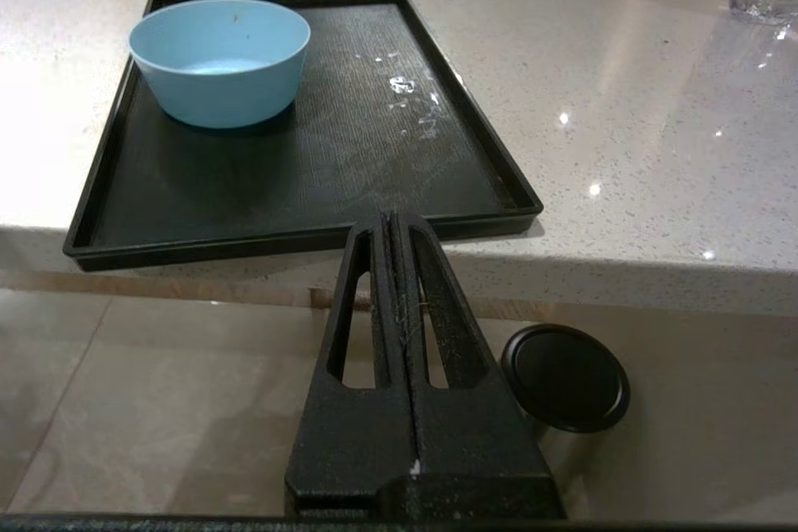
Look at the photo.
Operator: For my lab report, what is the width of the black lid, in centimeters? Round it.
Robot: About 21 centimeters.
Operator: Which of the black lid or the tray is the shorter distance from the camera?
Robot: The tray.
